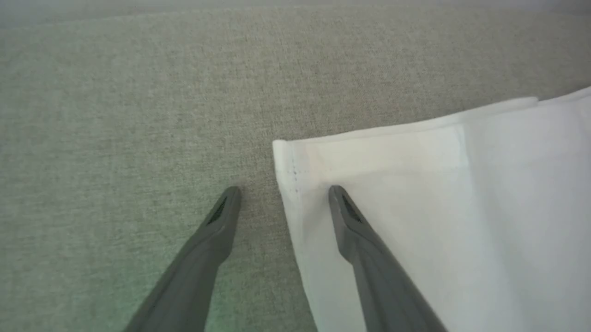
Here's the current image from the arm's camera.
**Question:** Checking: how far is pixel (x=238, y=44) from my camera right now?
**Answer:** 13.5 centimetres.

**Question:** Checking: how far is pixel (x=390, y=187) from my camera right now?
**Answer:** 10.8 centimetres.

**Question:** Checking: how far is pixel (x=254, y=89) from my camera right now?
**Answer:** 13.0 centimetres.

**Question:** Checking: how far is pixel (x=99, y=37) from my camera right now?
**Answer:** 12.8 centimetres.

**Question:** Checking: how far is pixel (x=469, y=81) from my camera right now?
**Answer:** 14.2 centimetres.

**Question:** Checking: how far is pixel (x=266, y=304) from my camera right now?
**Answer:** 10.6 centimetres.

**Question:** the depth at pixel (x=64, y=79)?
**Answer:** 12.1 centimetres.

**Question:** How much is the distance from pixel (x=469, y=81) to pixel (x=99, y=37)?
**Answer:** 22.8 centimetres.

